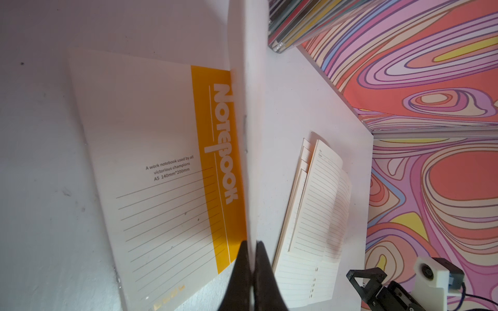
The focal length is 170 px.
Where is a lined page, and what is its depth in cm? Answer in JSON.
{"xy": [343, 197], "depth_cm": 48.2}
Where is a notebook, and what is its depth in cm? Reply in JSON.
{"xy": [156, 109], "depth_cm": 15.4}
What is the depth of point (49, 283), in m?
0.113
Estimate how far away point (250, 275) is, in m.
0.073
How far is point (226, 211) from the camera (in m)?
0.207
